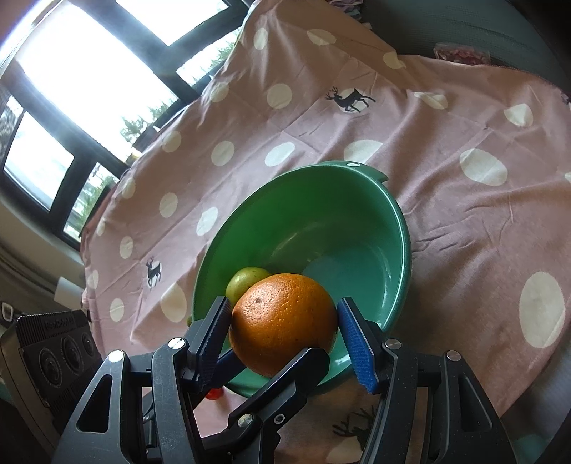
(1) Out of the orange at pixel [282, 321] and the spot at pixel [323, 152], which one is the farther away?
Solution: The spot at pixel [323, 152] lies farther out.
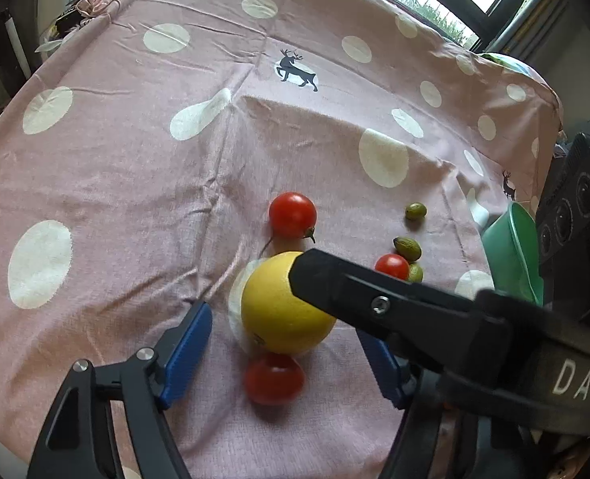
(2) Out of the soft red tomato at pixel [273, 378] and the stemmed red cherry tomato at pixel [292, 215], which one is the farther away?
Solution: The stemmed red cherry tomato lies farther out.
